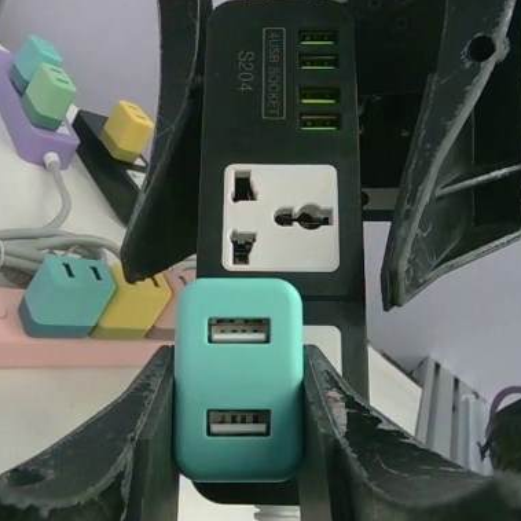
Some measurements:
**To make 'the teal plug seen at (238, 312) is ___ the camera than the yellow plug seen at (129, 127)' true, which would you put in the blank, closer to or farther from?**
Closer to

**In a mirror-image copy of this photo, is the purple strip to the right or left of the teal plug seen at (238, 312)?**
Right

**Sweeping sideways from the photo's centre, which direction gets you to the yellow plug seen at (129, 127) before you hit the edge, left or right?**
Left

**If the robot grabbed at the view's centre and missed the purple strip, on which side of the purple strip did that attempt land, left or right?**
Right

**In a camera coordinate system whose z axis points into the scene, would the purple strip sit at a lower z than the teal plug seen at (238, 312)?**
No

